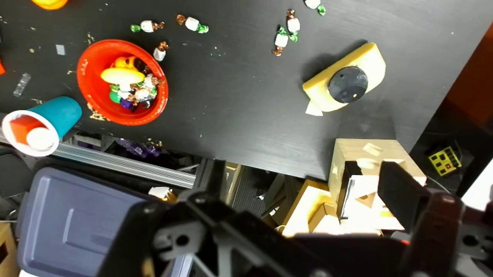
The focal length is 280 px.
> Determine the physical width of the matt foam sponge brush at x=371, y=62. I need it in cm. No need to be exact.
9 cm wide.
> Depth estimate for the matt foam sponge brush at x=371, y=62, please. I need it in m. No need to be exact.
0.52 m or so.
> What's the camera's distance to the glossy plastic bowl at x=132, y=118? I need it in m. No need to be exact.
I'd estimate 0.59 m.
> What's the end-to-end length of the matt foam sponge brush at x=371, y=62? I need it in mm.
Somewhere around 168 mm.
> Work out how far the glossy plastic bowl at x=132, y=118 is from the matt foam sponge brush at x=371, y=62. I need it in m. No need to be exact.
About 0.48 m, straight-line.
